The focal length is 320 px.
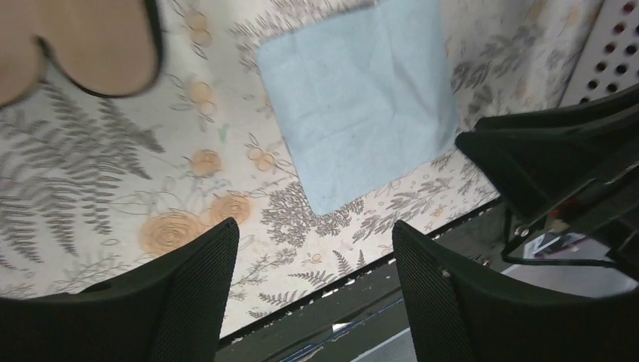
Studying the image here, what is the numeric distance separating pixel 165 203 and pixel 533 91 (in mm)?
319

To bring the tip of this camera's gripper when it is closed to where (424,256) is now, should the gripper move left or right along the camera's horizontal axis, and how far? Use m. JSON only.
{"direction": "right", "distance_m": 0.036}

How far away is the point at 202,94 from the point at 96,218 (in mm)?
98

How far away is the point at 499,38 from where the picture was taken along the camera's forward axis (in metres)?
0.250

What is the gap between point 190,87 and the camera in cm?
18.1

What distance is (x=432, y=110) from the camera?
25.5 centimetres

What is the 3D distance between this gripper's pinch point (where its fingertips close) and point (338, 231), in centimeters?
12.8

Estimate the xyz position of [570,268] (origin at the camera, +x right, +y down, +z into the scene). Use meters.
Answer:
(0.386, 0.131, 0.495)

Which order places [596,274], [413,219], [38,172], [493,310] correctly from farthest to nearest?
[596,274] → [413,219] → [38,172] → [493,310]

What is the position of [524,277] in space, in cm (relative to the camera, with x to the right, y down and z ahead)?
(28.3, 13.0, 44.6)

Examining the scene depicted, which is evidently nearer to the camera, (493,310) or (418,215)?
(493,310)

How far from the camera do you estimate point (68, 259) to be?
0.196m

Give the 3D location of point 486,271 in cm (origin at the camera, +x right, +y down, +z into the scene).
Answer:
(4.5, 2.4, 8.8)

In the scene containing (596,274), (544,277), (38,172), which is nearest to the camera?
(38,172)

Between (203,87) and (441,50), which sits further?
(441,50)

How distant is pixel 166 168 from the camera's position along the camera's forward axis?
19.5 cm

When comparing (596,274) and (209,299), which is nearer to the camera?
(209,299)

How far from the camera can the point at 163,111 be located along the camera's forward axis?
181 mm

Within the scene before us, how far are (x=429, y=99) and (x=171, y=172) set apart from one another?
192 millimetres

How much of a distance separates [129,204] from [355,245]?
0.589ft

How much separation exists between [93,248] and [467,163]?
301 millimetres

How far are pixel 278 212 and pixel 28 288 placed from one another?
159 mm

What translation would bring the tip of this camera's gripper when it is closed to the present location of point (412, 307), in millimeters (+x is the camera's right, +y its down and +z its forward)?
(36, 26, -31)

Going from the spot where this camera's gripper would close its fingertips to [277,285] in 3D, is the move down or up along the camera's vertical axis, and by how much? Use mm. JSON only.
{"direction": "down", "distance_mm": 67}

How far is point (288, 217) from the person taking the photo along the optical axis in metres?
0.247

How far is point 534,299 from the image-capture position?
2.42 inches

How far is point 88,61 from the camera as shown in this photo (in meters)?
0.146
